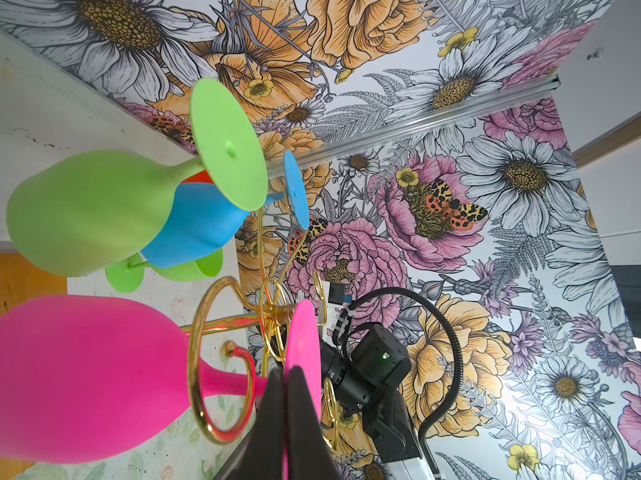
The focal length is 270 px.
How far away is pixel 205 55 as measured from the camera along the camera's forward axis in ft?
1.44

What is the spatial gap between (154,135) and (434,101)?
28.18 inches

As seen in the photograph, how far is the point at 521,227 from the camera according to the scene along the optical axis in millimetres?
777

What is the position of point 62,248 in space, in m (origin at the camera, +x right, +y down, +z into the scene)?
(-0.176, 0.006, 0.163)

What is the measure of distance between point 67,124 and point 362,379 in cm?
57.9

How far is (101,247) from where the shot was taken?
16.8 centimetres

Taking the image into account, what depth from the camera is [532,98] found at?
78.6 cm

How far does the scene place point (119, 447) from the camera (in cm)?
9.2

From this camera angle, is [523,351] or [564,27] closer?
[564,27]

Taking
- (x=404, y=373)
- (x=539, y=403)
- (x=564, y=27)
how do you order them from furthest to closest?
1. (x=539, y=403)
2. (x=564, y=27)
3. (x=404, y=373)

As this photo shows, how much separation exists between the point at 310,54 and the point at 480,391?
0.85m

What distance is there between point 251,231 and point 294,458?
0.89 metres

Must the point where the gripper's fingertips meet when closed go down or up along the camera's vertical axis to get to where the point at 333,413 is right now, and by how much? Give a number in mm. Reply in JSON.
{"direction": "down", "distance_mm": 366}

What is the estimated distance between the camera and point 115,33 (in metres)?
0.36

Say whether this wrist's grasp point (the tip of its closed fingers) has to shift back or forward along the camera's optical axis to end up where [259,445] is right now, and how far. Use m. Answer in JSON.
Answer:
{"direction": "back", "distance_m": 0.033}

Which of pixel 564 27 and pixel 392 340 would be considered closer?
pixel 392 340

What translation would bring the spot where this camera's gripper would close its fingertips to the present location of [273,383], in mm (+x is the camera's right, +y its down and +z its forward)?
(-2, -7, -13)

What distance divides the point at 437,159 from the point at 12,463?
969 mm

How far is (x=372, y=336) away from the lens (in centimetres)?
41.2

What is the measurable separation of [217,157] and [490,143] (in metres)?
0.87

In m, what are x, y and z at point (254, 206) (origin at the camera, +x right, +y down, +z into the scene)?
(-0.042, -0.020, 0.164)

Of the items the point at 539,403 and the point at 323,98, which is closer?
the point at 323,98

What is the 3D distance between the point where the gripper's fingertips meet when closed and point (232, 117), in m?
0.15

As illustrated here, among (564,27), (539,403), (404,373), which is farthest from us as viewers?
(539,403)

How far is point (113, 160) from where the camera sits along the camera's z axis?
16.3 cm

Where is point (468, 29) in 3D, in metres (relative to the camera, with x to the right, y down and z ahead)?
(0.280, -0.381, 0.552)

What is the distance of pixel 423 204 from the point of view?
825mm
